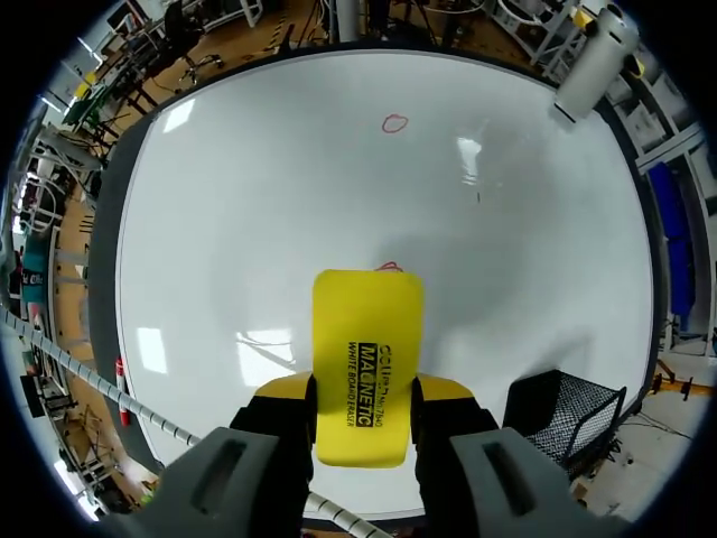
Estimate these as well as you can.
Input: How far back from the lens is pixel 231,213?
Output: 19 centimeters.
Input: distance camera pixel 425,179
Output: 19 centimeters.
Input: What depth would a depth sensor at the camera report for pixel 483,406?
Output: 17 centimeters.
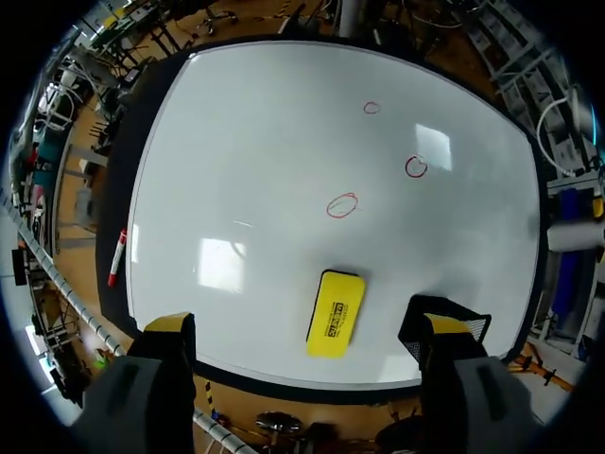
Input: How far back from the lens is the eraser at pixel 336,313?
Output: 21 centimeters.
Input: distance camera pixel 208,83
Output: 25 centimeters.
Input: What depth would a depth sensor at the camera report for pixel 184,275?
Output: 25 centimeters.
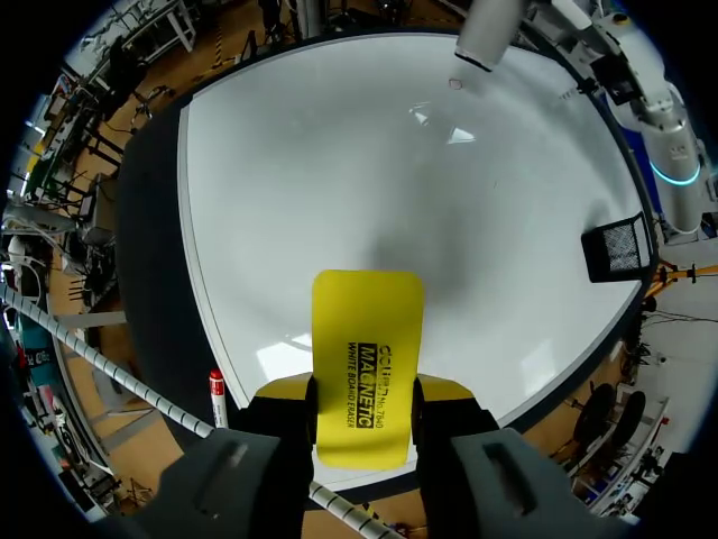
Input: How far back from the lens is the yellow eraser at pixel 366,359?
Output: 10 centimeters.
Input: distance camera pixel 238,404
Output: 20 centimeters.
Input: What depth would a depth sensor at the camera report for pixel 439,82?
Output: 23 centimeters.
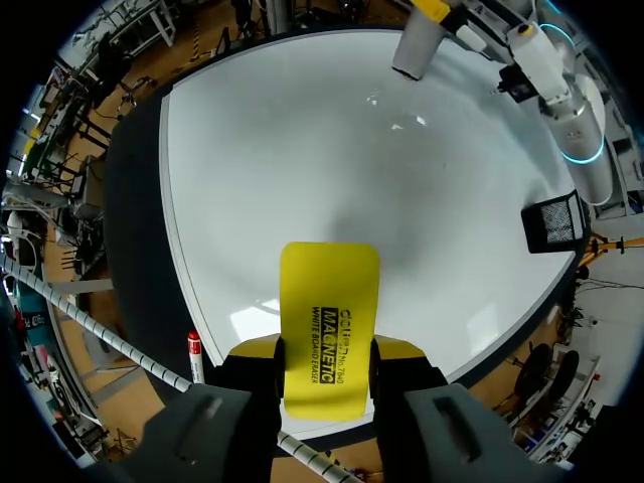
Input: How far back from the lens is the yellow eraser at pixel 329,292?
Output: 10 centimeters.
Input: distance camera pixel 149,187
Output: 21 centimeters.
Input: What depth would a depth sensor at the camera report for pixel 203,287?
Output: 20 centimeters.
